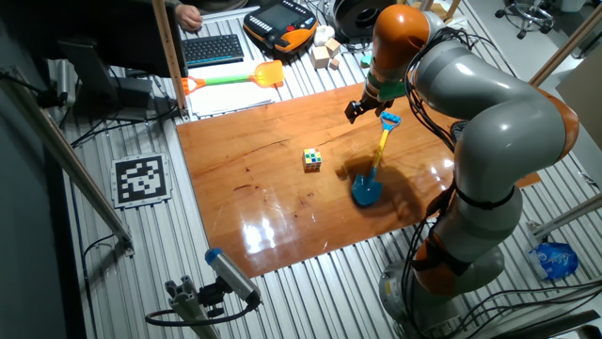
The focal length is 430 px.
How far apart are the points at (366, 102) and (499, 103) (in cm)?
47.0
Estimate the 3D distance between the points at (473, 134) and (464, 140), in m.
0.020
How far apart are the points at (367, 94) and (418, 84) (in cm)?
31.1
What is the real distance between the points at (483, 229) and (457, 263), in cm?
10.8
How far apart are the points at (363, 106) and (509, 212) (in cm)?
55.3
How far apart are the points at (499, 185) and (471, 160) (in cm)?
6.8
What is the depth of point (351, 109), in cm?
124.8
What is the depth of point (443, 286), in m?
0.947
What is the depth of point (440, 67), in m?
0.843
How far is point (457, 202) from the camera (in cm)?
86.7
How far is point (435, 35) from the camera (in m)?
0.999
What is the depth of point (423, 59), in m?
0.882
